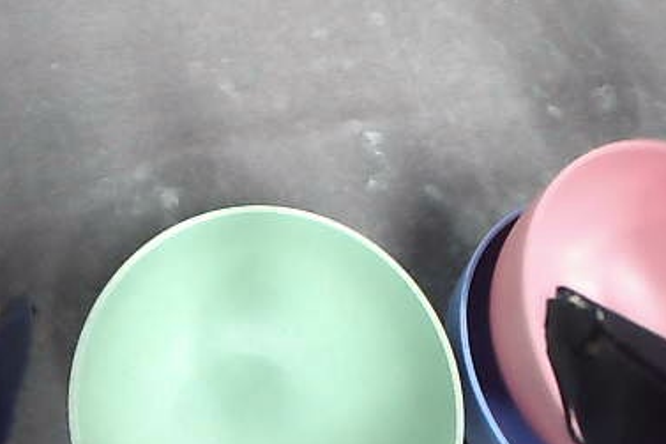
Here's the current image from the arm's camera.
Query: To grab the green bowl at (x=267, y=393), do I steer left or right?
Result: left
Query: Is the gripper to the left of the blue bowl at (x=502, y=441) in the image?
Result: yes
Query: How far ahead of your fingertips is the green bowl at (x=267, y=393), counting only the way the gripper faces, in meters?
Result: about 0.193 meters
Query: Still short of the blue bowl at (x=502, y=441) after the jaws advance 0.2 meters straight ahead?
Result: no
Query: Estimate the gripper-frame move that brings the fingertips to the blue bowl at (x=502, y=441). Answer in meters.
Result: right 0.083 meters, down 0.145 meters, forward 0.143 meters
